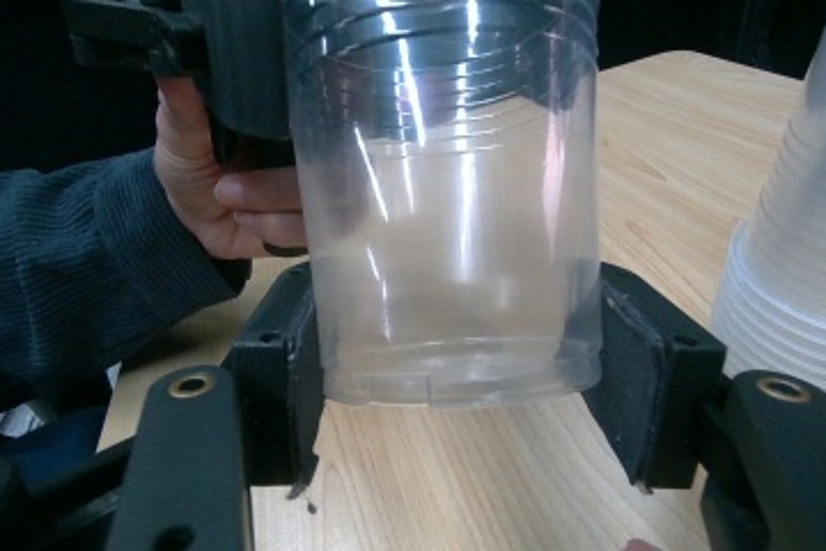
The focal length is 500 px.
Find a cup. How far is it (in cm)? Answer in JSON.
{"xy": [441, 88], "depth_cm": 7.3}
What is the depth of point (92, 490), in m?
0.066
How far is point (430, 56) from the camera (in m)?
0.072
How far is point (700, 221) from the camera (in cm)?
32.1
